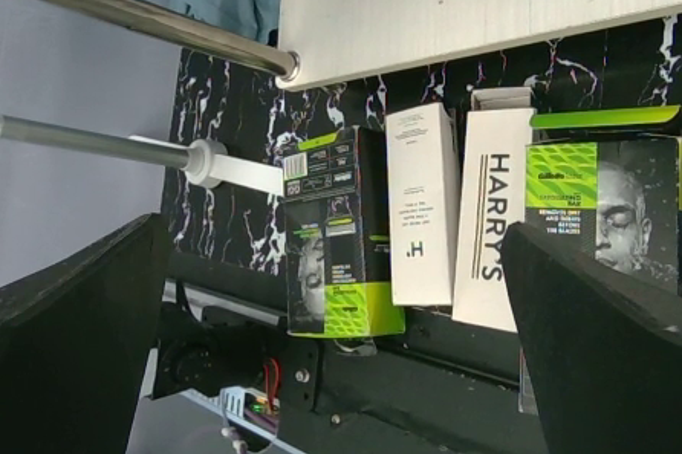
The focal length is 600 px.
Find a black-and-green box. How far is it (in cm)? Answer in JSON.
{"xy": [335, 173], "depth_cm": 53.9}
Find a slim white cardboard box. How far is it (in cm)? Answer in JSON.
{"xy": [424, 162], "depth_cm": 49.7}
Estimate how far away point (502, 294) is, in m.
0.44
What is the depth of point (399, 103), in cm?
56.9
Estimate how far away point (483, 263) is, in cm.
45.0
